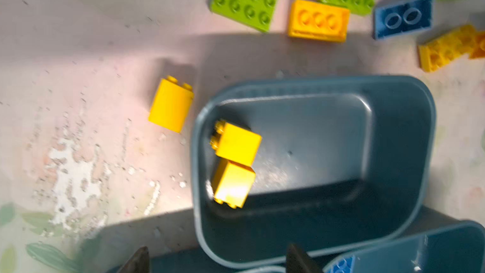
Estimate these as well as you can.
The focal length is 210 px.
Which sits closer to the camera, the small blue brick at (x=404, y=17) or the yellow brick at (x=173, y=97), in this frame?
the yellow brick
Quick check: how far is the dark teal shallow plastic tray at (x=340, y=166) from the yellow brick at (x=173, y=97)?
23.3 cm
To pick up the small blue brick at (x=404, y=17), how wide is it across?
3.4 cm
How wide does the hand have to open to take the yellow brick at (x=173, y=97)?
3.3 cm
Depth of the dark teal shallow plastic tray at (x=340, y=166) from the viewer?
28.3 cm
